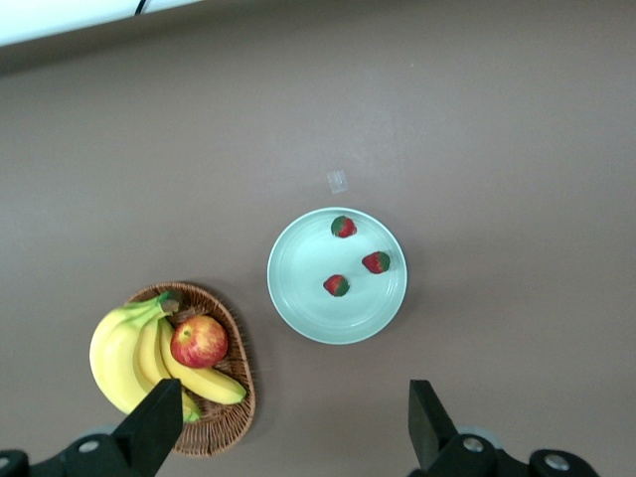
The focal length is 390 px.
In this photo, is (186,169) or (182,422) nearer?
(182,422)

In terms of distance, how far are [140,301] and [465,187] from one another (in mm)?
492

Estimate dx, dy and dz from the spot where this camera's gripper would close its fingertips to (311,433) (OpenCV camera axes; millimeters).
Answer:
(-5, 237, 437)

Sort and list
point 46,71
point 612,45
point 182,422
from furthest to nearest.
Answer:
point 46,71 > point 612,45 > point 182,422

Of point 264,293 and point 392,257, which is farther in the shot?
point 264,293

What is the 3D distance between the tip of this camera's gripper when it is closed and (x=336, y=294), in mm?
379

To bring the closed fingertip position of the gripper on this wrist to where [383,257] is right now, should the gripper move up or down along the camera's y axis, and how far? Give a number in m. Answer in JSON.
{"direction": "up", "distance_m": 0.041}

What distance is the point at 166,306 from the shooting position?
1.688ft

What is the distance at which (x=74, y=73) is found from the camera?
0.571 meters

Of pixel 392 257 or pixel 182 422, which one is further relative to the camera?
pixel 392 257

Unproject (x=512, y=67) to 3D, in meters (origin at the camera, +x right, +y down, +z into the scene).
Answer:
(0.256, -0.235, 0.511)

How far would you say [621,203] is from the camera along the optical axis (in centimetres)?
51.7

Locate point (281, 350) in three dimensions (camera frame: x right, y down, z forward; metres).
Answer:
(-0.060, 0.165, 0.591)

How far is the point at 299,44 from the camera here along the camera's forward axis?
0.535 meters

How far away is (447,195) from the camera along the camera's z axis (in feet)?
1.768

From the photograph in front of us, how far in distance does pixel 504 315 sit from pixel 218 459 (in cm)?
50.3

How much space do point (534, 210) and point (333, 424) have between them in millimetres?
434

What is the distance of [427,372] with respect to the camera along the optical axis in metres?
0.571

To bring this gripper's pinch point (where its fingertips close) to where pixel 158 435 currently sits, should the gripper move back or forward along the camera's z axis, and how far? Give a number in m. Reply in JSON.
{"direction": "back", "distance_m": 0.036}

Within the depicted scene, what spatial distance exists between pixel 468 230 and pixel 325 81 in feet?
0.948

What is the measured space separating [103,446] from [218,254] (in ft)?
1.609

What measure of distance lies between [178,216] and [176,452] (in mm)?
369

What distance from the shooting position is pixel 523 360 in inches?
21.85

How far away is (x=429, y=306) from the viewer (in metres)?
0.560

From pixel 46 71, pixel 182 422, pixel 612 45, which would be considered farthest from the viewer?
pixel 46 71

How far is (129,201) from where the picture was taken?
23.06 inches

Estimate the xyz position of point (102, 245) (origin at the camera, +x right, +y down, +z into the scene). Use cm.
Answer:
(-34.2, 0.5, 59.9)
